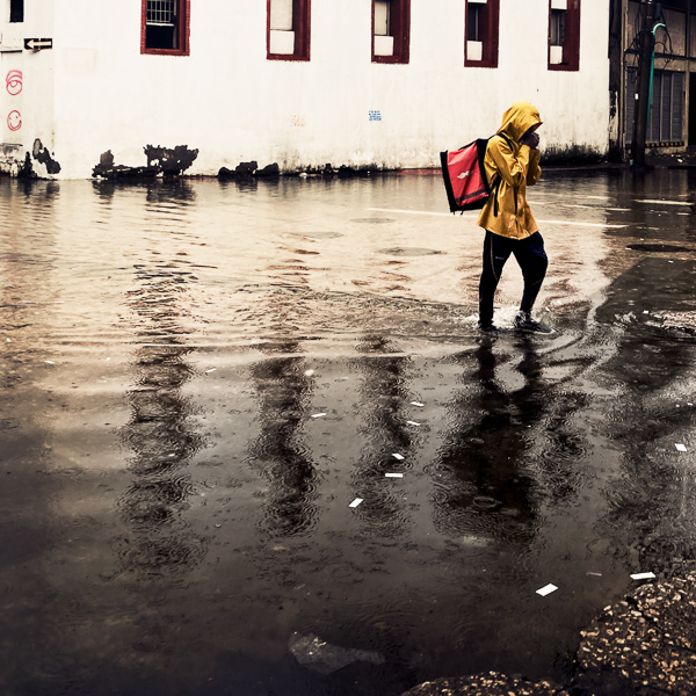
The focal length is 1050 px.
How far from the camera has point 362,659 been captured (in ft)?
9.91

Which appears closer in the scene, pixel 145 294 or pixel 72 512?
pixel 72 512

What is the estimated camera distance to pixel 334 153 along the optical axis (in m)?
27.6

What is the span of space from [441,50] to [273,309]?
73.3ft

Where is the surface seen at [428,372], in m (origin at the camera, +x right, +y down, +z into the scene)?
(0.50, 0.15, 6.46)

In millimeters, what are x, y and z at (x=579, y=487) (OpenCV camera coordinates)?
(977, 590, 4426)

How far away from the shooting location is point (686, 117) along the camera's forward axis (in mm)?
37406

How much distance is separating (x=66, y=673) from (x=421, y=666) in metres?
1.00

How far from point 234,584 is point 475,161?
486 centimetres

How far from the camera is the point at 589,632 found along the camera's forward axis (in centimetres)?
316

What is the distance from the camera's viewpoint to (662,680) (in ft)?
9.47

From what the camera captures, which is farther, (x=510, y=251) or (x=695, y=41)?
(x=695, y=41)

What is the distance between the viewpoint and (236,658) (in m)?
3.02

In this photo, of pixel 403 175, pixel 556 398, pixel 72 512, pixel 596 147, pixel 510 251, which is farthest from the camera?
pixel 596 147

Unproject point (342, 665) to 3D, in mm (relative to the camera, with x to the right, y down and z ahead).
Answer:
(-15, 904, 2986)

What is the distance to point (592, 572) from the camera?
3596mm

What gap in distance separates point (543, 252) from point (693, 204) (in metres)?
11.7

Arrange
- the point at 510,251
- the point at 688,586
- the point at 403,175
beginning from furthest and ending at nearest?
the point at 403,175 > the point at 510,251 > the point at 688,586

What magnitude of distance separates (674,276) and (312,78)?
18109 mm

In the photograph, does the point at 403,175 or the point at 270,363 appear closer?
the point at 270,363

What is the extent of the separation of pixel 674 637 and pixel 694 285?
282 inches

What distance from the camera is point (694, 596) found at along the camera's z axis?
3.39 m

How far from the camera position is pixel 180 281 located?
32.3ft
